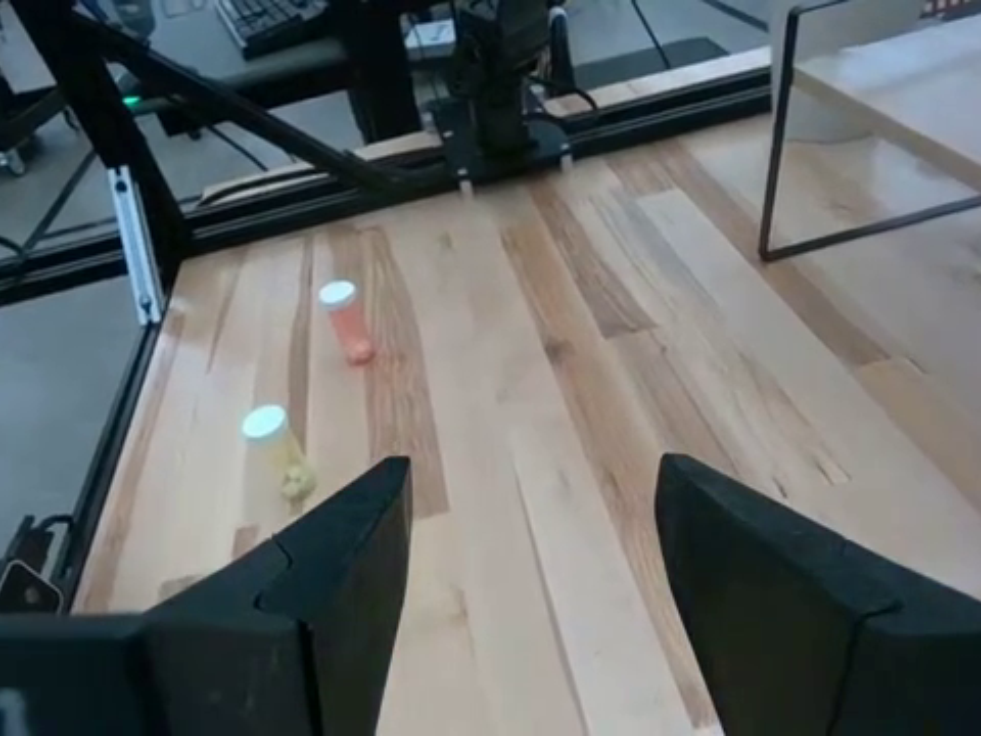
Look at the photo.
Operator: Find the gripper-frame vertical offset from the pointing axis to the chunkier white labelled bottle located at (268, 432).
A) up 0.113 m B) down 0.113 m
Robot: B
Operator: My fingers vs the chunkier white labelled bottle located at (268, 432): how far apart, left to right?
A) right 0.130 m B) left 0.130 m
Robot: B
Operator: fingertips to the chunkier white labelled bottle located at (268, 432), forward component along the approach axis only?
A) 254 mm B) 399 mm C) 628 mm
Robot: A
